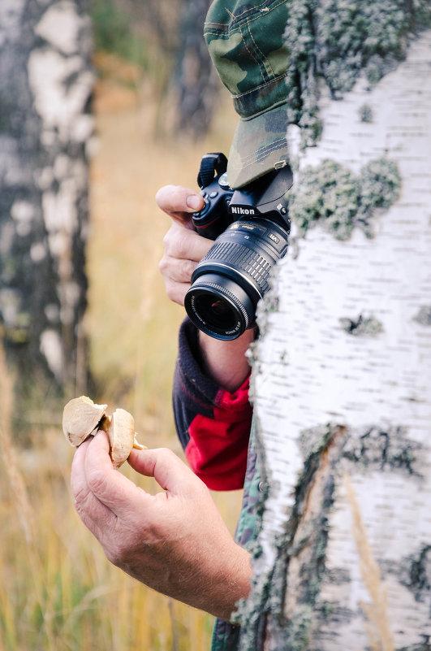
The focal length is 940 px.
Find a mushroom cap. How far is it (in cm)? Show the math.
Location: (121, 436)
Edges: (118, 467), (122, 409)
Size in pixels = √((122 − 118)² + (467 − 409)²) = 58 px
Physical size ≈ 4.2 cm
Distance = focal length × physical size ÷ size in pixels = 940 × 4.2 ÷ 58 = 68.1 cm
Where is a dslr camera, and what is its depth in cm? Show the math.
Location: (236, 246)
Edges: (218, 337), (252, 181)
Size in pixels = √((252 − 218)² + (337 − 181)²) = 160 px
Physical size ≈ 13.6 cm
Distance = focal length × physical size ÷ size in pixels = 940 × 13.6 ÷ 160 = 79.9 cm
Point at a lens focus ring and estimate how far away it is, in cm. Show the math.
Location: (227, 296)
Edges: (197, 280), (248, 318)
Size in pixels = √((248 − 197)² + (318 − 280)²) = 64 px
Physical size ≈ 5.2 cm
Distance = focal length × physical size ÷ size in pixels = 940 × 5.2 ÷ 64 = 76.4 cm
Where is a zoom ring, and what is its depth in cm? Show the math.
Location: (242, 262)
Edges: (213, 246), (269, 275)
Size in pixels = √((269 − 213)² + (275 − 246)²) = 63 px
Physical size ≈ 5.2 cm
Distance = focal length × physical size ÷ size in pixels = 940 × 5.2 ÷ 63 = 77.6 cm
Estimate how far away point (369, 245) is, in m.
0.547
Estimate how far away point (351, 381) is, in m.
0.551
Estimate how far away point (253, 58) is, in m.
0.789
